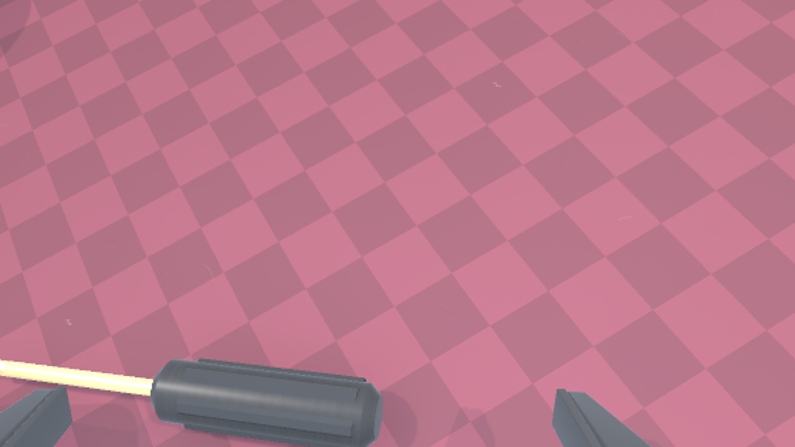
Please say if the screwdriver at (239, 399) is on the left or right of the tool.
left

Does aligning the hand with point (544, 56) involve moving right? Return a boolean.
true

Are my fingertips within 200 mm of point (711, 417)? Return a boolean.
true

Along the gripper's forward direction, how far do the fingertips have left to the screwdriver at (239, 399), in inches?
0.9 in

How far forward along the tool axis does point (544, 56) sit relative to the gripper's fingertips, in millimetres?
115 mm

